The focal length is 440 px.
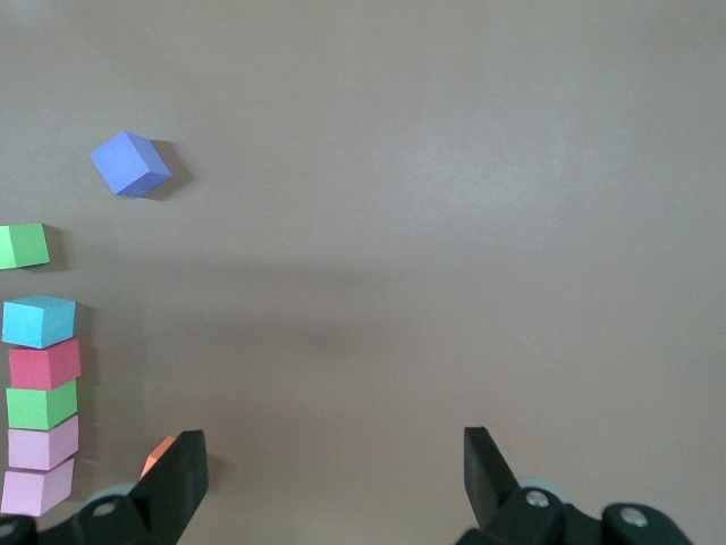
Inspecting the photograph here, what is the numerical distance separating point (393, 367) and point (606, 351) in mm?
303

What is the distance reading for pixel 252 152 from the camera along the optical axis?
61.9 centimetres

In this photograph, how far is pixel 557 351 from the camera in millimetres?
624

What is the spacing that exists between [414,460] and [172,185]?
1.782 ft

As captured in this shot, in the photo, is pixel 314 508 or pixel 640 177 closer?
pixel 640 177

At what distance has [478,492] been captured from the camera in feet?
0.45

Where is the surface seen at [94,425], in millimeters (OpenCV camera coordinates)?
(-436, 242, 699)

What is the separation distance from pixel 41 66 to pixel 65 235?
0.24 meters

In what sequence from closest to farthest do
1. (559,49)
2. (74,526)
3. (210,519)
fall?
1. (74,526)
2. (559,49)
3. (210,519)

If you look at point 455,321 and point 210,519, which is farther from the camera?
point 210,519

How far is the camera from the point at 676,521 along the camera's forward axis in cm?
64.3

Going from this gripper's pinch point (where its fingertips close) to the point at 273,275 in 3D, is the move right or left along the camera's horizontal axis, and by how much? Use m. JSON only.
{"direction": "left", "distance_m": 0.123}

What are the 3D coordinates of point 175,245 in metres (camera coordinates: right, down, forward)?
(-0.282, -0.042, 0.647)

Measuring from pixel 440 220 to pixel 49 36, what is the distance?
24.19 inches

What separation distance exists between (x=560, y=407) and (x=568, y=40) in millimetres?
503

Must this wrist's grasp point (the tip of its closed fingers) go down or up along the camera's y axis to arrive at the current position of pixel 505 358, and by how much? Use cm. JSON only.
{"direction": "down", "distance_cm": 6.1}

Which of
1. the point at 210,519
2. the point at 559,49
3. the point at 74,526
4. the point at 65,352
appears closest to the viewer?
the point at 74,526

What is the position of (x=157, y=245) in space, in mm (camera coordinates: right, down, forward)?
(-310, -42, 650)

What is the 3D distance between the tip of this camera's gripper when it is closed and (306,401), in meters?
0.52

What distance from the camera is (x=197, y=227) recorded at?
64.1 centimetres

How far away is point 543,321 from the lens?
62.0 centimetres

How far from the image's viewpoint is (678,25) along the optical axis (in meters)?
0.55

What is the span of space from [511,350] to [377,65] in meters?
0.44

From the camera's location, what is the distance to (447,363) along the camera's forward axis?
639 millimetres

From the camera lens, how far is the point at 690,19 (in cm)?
55.2

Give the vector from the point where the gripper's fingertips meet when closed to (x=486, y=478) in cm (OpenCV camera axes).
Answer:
(4.4, -0.3, -4.2)
